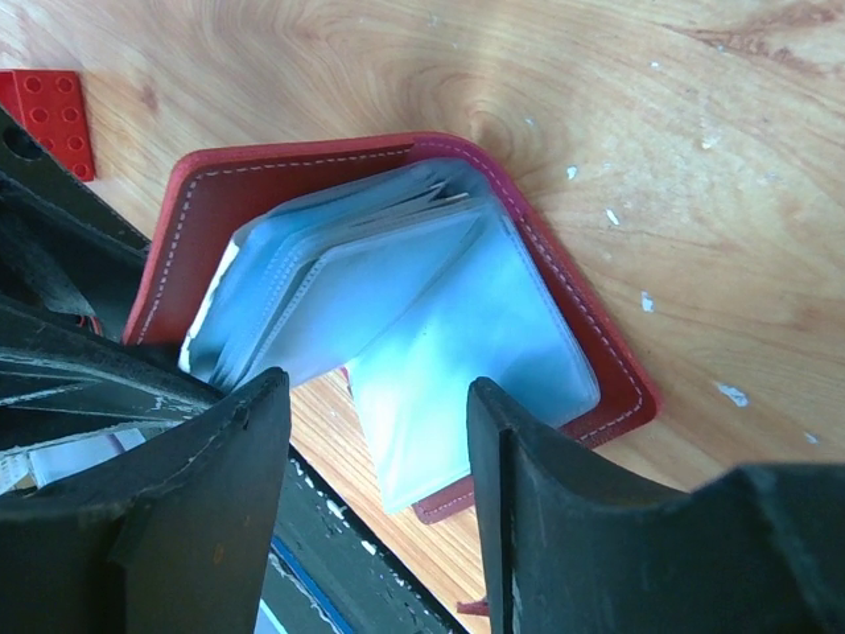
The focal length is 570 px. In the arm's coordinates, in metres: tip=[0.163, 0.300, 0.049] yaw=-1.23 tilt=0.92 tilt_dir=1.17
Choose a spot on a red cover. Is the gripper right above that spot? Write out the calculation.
Red cover: at (229, 184)
Going straight down, the gripper lands at: (435, 357)
Offset right in the image ≈ 0.002 m
Offset up in the image ≈ 0.053 m
Image right, in the arm's axes = (cos(yaw), sin(yaw)) = (cos(-1.23), sin(-1.23)) = (0.334, -0.942)
Image up, in the arm's axes = (-sin(yaw), cos(yaw)) = (0.942, 0.334)
Move = offset right × image right + offset up × image up = 0.002 × (0.334, -0.942) + 0.053 × (0.942, 0.334) = (0.051, 0.016) m
New position = tip + move = (0.163, 0.300) + (0.051, 0.016) = (0.214, 0.316) m
Distance to move = √(0.051² + 0.016²) = 0.053 m
Lined up (within 0.02 m)? 0.053 ≥ 0.02, so no
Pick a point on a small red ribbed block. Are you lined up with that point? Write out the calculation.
Small red ribbed block: at (37, 95)
Going straight down, the gripper lands at: (435, 357)
Offset right in the image ≈ -0.282 m
Offset up in the image ≈ 0.085 m
Image right, in the arm's axes = (cos(yaw), sin(yaw)) = (cos(-1.23), sin(-1.23)) = (0.334, -0.942)
Image up, in the arm's axes = (-sin(yaw), cos(yaw)) = (0.942, 0.334)
Move = offset right × image right + offset up × image up = -0.282 × (0.334, -0.942) + 0.085 × (0.942, 0.334) = (-0.014, 0.294) m
New position = tip + move = (0.163, 0.300) + (-0.014, 0.294) = (0.149, 0.594) m
Distance to move = √((-0.014)² + 0.294²) = 0.294 m
Lined up (within 0.02 m)? 0.294 ≥ 0.02, so no
